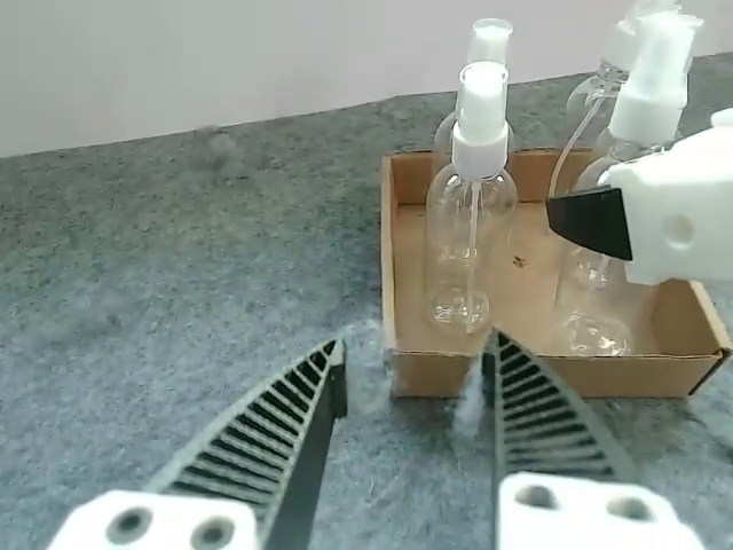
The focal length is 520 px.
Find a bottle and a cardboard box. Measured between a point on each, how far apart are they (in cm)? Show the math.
Bottle: pixel (472, 194), depth ≈ 22.2 cm
Cardboard box: pixel (685, 344), depth ≈ 25.6 cm
Difference in the image plane ≈ 13.1 cm
Depth difference = 25.6 - 22.2 = 3.4 cm
Total distance = sqrt(difference in the image plane^2 + depth difference^2) = sqrt(13.1^2 + 3.4^2) = 13.5 cm
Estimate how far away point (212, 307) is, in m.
0.31
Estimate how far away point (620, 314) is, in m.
0.25
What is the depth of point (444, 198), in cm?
23.2
